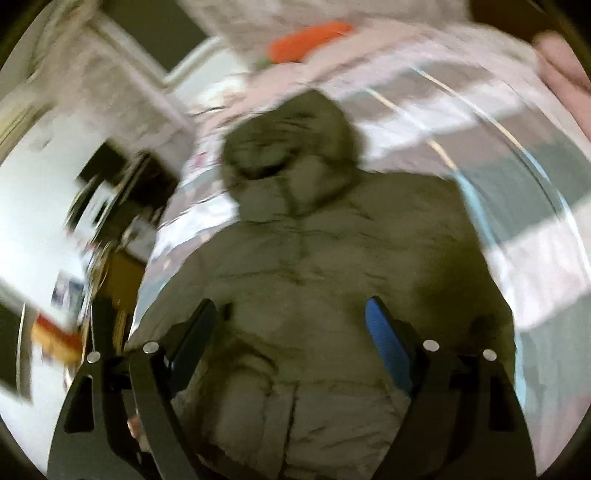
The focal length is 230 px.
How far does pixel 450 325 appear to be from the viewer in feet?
0.704

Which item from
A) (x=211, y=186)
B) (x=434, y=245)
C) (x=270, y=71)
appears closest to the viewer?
(x=434, y=245)

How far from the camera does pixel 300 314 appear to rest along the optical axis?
0.353m

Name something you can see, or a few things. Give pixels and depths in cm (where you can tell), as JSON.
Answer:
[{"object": "orange plush", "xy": [310, 37]}, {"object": "hood", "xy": [288, 155], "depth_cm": 49.3}, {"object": "jacket", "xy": [314, 295], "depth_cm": 35.8}]

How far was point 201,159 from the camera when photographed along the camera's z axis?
1.046 meters

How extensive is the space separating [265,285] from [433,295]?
28.7 cm

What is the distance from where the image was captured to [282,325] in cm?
35.6

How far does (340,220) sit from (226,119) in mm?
1013

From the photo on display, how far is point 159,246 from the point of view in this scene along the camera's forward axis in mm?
824

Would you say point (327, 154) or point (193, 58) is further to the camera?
point (193, 58)

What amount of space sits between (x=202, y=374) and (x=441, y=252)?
45.8 centimetres

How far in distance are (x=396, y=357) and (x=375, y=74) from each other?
903 mm

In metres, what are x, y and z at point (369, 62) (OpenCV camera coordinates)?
(0.327, -0.767, 0.710)

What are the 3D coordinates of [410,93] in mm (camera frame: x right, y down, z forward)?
(332, -415, 479)

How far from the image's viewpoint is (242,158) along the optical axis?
0.531m

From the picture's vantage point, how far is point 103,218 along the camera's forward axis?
45.86 inches

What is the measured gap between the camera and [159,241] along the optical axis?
2.757 feet

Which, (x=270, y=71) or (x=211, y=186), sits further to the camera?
(x=270, y=71)
